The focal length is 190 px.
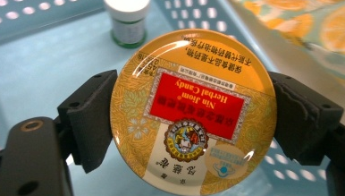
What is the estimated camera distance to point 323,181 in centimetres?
13.1

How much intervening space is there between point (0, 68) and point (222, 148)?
0.23 m

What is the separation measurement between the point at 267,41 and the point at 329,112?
8.27 inches

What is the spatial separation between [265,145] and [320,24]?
0.534 ft

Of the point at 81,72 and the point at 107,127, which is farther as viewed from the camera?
the point at 81,72

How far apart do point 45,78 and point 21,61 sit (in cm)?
3.1

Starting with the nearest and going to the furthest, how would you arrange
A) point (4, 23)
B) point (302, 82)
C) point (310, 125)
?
1. point (310, 125)
2. point (4, 23)
3. point (302, 82)

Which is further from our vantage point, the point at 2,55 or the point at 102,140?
the point at 2,55

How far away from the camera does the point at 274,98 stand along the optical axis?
0.257 ft

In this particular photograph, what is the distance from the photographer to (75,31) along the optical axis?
0.22m

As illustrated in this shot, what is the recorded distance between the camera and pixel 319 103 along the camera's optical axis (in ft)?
0.22

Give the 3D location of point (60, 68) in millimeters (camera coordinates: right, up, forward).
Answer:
(-114, 30, 202)

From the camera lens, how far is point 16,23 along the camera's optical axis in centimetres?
19.9

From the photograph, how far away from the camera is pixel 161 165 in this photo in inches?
2.94

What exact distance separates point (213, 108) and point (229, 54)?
22 mm

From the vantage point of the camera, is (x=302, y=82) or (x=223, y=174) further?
(x=302, y=82)

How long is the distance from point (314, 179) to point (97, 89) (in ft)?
0.53

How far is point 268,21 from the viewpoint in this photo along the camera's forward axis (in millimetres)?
209

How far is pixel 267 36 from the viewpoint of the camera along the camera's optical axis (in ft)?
0.79

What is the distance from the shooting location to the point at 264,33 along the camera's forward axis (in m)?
0.23

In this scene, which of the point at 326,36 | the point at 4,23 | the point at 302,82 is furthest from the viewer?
the point at 302,82

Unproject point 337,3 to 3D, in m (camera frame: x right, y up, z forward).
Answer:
(0.149, 0.085, 0.172)

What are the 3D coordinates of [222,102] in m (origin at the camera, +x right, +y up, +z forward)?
(0.019, -0.002, 0.075)
